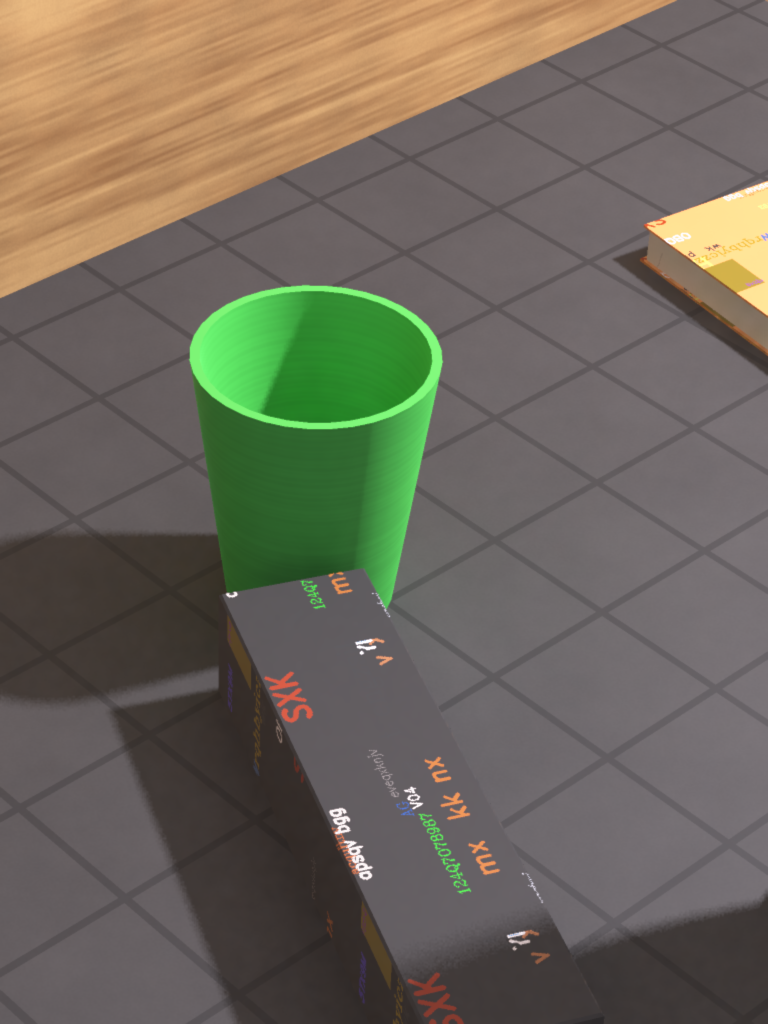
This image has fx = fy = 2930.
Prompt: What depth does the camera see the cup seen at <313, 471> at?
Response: 0.863 m

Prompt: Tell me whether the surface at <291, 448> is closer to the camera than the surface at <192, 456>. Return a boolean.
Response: true

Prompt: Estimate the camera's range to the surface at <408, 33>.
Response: 1.149 m

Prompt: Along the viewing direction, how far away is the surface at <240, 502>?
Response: 0.884 m

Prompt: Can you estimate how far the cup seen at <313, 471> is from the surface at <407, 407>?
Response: 0.034 m

